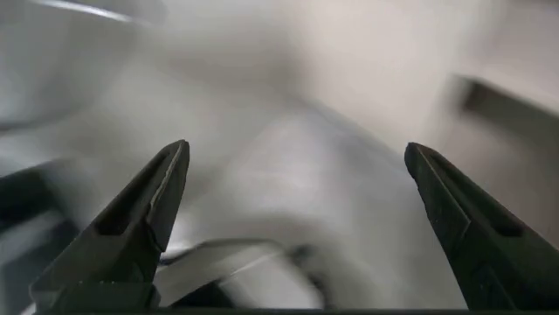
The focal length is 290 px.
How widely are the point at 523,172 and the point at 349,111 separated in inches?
15.15

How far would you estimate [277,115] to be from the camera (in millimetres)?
892

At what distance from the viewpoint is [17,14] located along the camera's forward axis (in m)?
0.396

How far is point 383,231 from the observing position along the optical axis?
0.715 meters

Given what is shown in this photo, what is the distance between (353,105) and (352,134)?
0.530 feet

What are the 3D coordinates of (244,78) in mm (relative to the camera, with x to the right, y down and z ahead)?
(-85, -197, 723)

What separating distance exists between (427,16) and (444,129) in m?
0.236

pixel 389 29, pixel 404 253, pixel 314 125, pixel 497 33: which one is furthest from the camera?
pixel 314 125

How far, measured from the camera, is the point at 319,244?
2.427 feet

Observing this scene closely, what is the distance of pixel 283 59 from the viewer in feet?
2.420

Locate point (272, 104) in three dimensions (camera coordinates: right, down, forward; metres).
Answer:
(-0.017, -0.153, 0.847)

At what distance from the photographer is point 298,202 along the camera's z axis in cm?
80.8

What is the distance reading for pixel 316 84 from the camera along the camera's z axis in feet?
2.531

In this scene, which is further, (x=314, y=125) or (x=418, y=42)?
(x=314, y=125)

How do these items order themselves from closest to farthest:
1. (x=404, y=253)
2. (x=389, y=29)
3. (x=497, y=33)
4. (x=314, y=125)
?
1. (x=497, y=33)
2. (x=389, y=29)
3. (x=404, y=253)
4. (x=314, y=125)

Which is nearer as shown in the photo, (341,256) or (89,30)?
(89,30)

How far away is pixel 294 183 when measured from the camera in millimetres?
839

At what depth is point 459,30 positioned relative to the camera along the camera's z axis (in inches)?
14.27

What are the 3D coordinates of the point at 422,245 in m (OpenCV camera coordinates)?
(0.345, 0.212, 0.678)

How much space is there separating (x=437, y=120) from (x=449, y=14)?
21.6 centimetres

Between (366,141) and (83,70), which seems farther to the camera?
(366,141)

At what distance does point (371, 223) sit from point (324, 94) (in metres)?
0.363

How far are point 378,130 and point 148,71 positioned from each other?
21.13 inches
